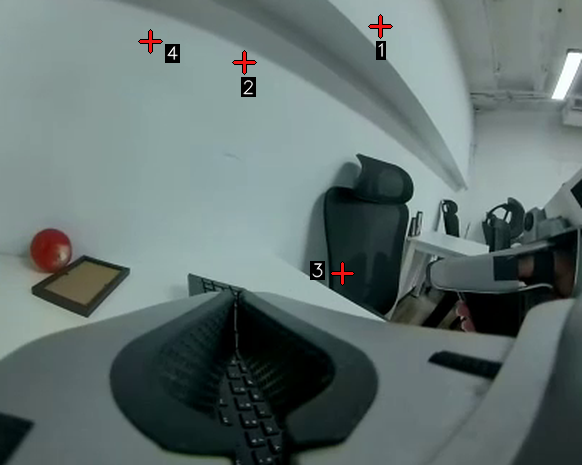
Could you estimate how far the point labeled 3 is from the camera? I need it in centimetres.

87.1

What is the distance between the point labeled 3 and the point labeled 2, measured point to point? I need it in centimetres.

80.0

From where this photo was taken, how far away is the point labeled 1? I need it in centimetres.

58.2

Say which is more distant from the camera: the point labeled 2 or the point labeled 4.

point labeled 2

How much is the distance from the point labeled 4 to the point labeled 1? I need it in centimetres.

80.2

